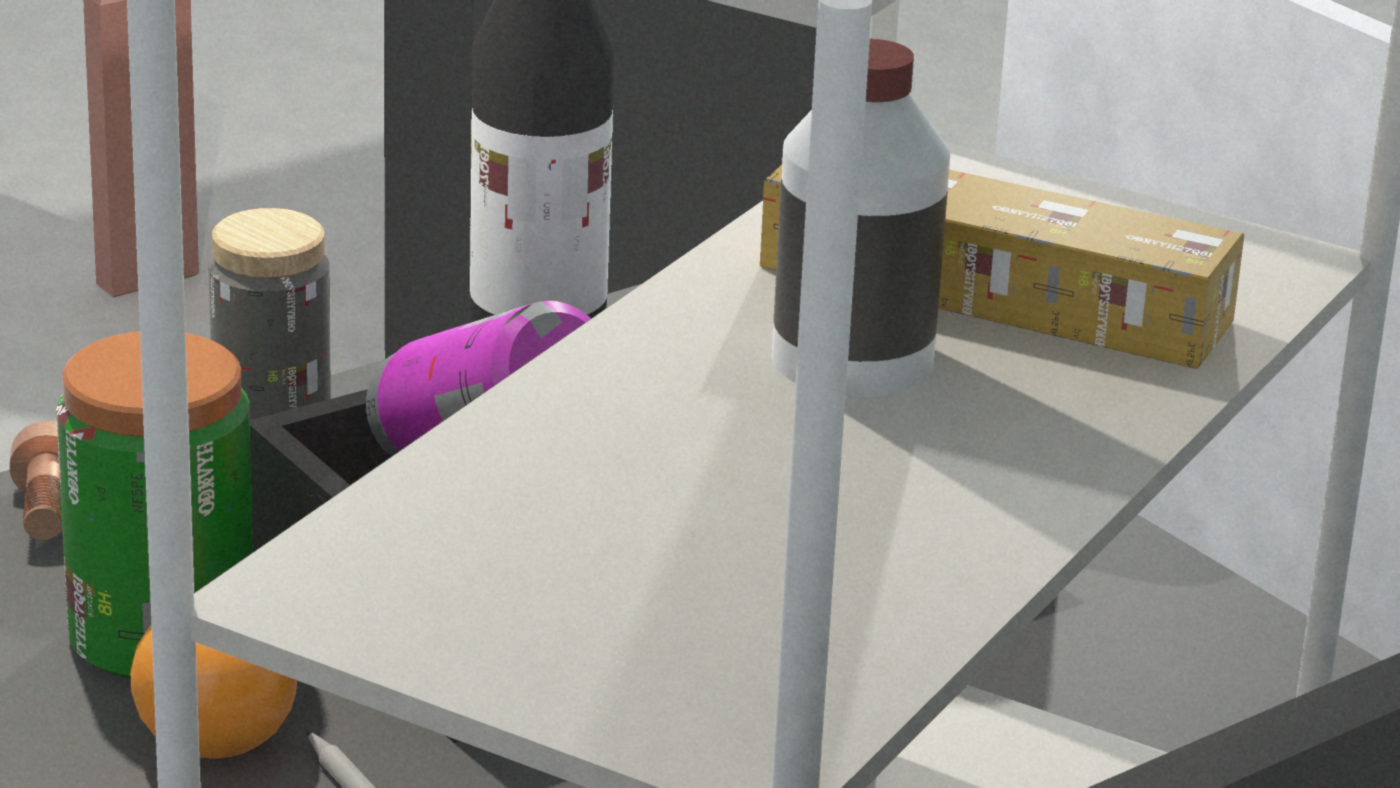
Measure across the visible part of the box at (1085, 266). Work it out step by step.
Real size: about 5.8 cm
Opposite edges: (1070, 339), (1100, 202)
Size in the image = sqrt((1100 - 1070)^2 + (339 - 202)^2) = 140 px
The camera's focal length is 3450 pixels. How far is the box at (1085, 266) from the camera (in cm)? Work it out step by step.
Depth = focal length * real size / size in the image = 3450 * 5.8 / 140 = 142.9 cm
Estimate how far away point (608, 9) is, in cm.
331.3
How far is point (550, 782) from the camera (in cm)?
156.2
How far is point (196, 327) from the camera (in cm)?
376.5
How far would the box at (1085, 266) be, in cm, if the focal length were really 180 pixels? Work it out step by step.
Depth = focal length * real size / size in the image = 180 * 5.8 / 140 = 7.5 cm
